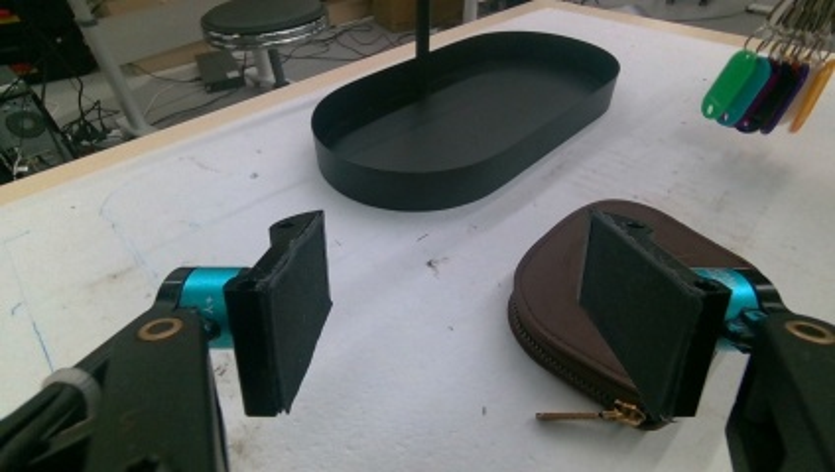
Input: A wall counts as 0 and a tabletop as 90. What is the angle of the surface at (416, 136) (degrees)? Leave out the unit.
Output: 89
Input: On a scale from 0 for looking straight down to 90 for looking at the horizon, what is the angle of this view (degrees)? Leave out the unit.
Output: 48
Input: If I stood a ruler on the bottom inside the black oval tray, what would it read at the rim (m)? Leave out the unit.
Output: 0.029
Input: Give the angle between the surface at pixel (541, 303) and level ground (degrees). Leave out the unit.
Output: 3
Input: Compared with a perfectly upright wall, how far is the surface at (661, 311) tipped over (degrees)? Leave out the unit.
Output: 5
